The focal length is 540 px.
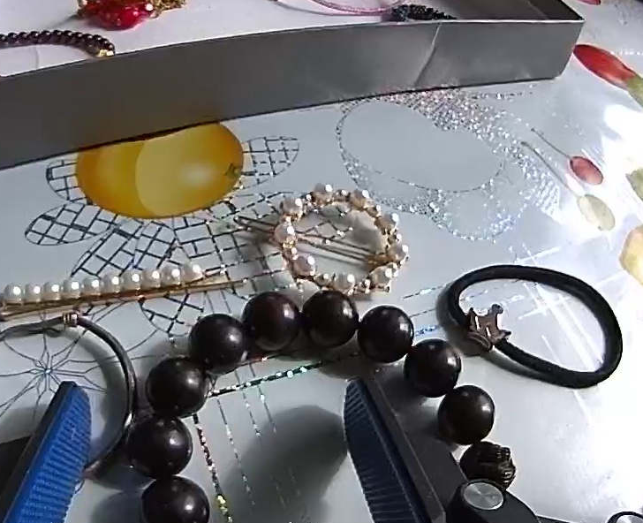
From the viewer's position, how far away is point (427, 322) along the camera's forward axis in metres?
0.153

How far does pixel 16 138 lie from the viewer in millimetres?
155

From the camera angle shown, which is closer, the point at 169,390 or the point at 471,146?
the point at 169,390

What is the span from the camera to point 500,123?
22.5 centimetres

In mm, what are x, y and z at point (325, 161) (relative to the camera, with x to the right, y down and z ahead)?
(2, -35, 189)

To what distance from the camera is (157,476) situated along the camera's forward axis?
105mm

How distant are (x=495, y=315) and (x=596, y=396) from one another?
42 mm

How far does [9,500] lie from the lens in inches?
2.70

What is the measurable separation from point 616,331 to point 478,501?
0.112 m

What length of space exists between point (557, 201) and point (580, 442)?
3.82 inches

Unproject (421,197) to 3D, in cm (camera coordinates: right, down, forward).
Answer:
(3.5, -2.2, 18.5)

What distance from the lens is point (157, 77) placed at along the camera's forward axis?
6.44 inches

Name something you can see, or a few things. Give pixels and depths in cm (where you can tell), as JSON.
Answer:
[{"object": "fruit-print table", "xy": [528, 168], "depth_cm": 20.8}, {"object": "grey tray", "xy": [255, 88], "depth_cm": 18.7}, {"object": "bead bracelet", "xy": [308, 443]}]

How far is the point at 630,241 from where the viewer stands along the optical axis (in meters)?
0.192

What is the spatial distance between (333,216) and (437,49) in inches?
3.63

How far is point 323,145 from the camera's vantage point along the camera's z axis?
195mm

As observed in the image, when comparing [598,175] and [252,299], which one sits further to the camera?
[598,175]

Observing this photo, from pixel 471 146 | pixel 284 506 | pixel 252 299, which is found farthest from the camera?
pixel 471 146
